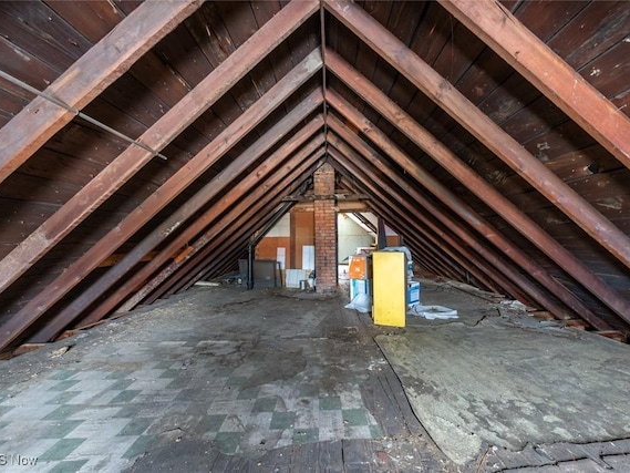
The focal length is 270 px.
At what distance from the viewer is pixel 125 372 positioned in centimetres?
238

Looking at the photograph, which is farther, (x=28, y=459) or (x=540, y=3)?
(x=28, y=459)

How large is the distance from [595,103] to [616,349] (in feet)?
8.95

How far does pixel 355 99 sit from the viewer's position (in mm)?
2591

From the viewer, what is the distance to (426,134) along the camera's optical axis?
2114 mm

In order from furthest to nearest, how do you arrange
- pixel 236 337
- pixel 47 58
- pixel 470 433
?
1. pixel 236 337
2. pixel 470 433
3. pixel 47 58

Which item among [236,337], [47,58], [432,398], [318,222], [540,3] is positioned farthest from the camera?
[318,222]

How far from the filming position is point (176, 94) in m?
1.72

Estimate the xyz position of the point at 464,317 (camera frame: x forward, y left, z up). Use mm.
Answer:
(3593, -2097, -1126)

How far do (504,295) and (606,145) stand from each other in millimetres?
4227

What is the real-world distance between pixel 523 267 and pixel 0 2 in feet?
13.0

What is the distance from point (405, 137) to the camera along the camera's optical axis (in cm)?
258

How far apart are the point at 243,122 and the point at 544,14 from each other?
1.92m

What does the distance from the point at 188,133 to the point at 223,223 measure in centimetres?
177

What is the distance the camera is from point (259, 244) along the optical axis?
275 inches

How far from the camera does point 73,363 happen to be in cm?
260

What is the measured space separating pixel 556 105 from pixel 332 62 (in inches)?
59.3

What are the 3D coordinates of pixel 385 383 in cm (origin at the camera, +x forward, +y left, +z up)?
(199, -55, -112)

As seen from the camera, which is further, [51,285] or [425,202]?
[425,202]

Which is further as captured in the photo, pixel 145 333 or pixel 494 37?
pixel 145 333

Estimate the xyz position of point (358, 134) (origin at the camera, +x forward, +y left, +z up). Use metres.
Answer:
(3.39, -0.57, 1.31)

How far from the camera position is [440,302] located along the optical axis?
442 centimetres

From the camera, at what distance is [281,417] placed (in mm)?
1681
